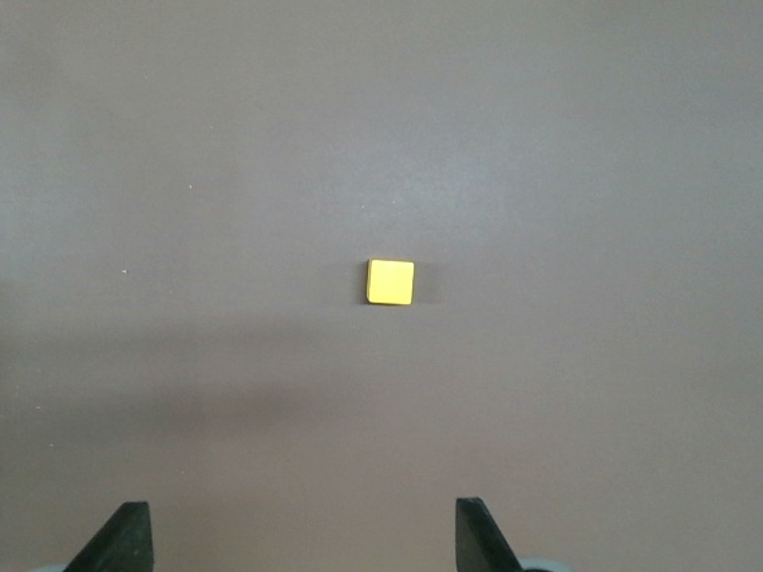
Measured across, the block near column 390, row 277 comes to 54mm.
